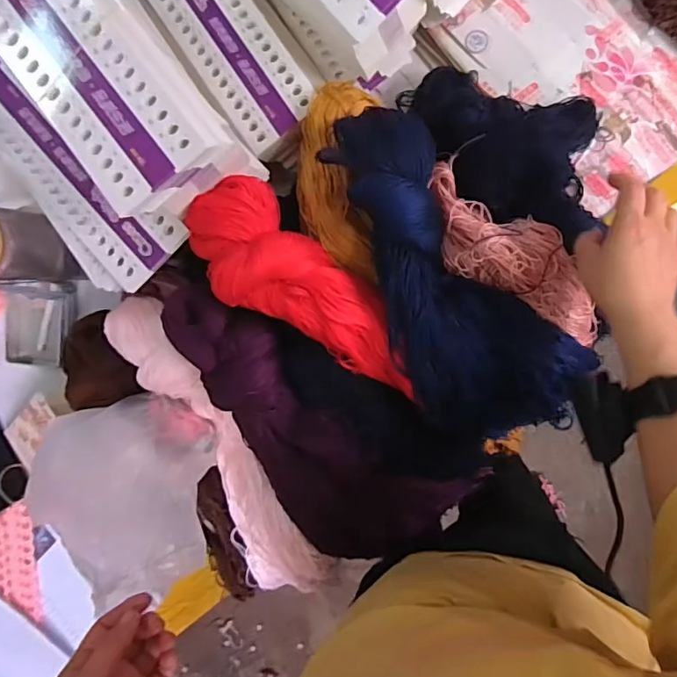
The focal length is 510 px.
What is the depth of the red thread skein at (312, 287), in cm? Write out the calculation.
Opposite edges: (209, 190), (411, 399)
Actual span ≈ 25.6 cm
Apparent span = √((411 - 209)² + (399 - 190)²) = 291 px
Depth = focal length × actual span / apparent span = 510 × 25.6 / 291 = 44.9 cm
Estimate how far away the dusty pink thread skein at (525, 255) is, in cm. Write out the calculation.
Opposite edges: (439, 162), (590, 347)
Actual span ≈ 22.6 cm
Apparent span = √((590 - 439)² + (347 - 162)²) = 239 px
Depth = focal length × actual span / apparent span = 510 × 22.6 / 239 = 48.2 cm
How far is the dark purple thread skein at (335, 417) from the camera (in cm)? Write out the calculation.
Opposite edges: (157, 281), (473, 485)
Actual span ≈ 37.5 cm
Apparent span = √((473 - 157)² + (485 - 281)²) = 376 px
Depth = focal length × actual span / apparent span = 510 × 37.5 / 376 = 50.9 cm
